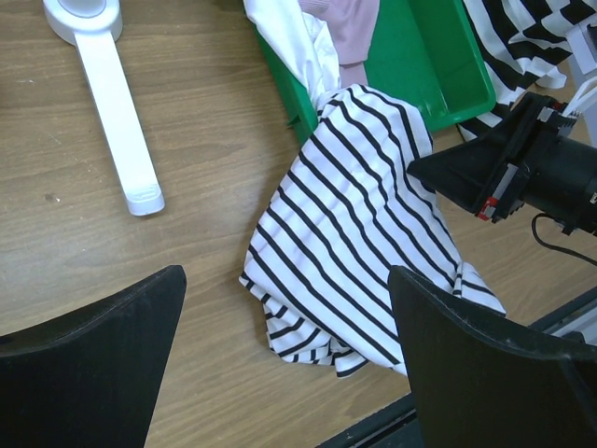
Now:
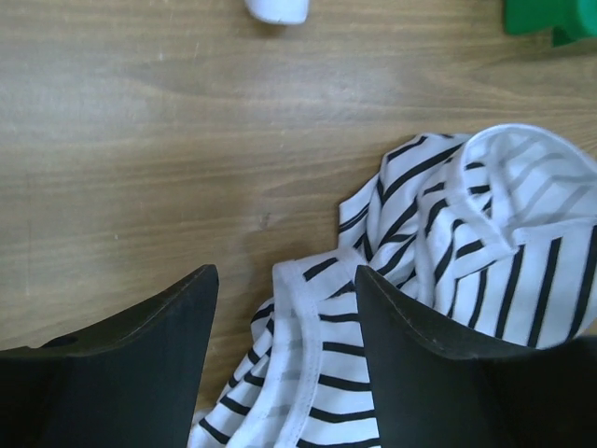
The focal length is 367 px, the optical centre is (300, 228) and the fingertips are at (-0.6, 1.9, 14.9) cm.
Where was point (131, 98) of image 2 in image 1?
[69, 278]
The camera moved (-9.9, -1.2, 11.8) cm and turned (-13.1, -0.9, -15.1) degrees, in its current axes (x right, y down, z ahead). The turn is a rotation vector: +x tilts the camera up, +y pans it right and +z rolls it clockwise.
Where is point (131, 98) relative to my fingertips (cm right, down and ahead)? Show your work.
Same point in image 1: (69, 278)
Lens distortion: too large to triangulate
Depth ≈ 18.5 cm
Right of the camera = (x - centre x) · depth / focal length = (131 - 300) · 18.5 / 367 = -8.5 cm
Down from the camera = (y - centre y) · depth / focal length = (98 - 228) · 18.5 / 367 = -6.6 cm
Offset = (right, down, depth) - fingertips = (-8.5, -6.6, 18.5) - (-0.6, 1.9, 14.9) = (-7.9, -8.5, 3.6) cm
Between the fingers? no
